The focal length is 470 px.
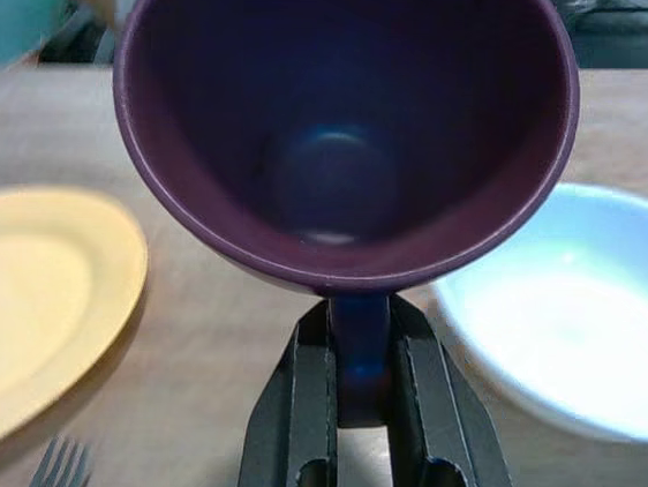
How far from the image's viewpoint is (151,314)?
247 mm

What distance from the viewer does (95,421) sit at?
0.667 feet

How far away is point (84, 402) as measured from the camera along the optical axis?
210mm

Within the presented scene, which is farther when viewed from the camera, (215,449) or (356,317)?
(215,449)

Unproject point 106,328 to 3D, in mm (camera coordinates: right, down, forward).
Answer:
(-105, 41, 224)

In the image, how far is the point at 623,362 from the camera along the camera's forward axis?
0.719 feet

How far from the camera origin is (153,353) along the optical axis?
0.229 meters

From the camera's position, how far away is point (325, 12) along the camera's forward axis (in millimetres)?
120

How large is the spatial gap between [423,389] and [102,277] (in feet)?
0.727

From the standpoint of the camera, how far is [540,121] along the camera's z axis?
86 mm

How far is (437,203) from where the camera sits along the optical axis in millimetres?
120

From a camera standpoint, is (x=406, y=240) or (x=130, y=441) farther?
(x=130, y=441)

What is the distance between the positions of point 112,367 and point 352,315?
0.183 meters

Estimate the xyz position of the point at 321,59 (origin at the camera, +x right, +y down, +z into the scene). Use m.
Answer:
(-0.001, -0.050, 0.129)

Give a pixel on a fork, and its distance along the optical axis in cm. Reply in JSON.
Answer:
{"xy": [51, 486], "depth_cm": 18.4}

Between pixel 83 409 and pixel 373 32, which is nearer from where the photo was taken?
pixel 373 32

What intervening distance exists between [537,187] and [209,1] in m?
0.075

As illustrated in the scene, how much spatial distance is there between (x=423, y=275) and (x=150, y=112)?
56 mm
